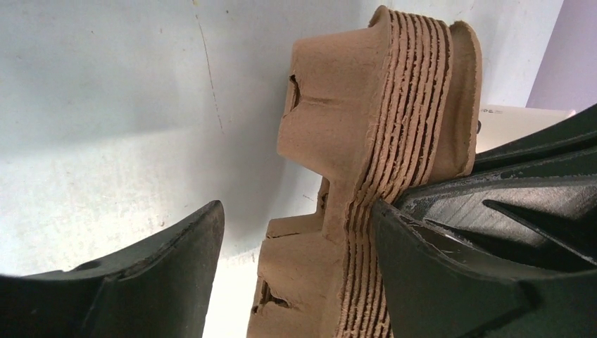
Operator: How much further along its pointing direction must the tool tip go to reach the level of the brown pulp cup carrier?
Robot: For the fingertips to be even with the brown pulp cup carrier, the arm must advance 2.9cm.
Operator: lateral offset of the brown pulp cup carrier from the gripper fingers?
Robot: The lateral move that lines the hand up with the brown pulp cup carrier is 3.8cm to the right.
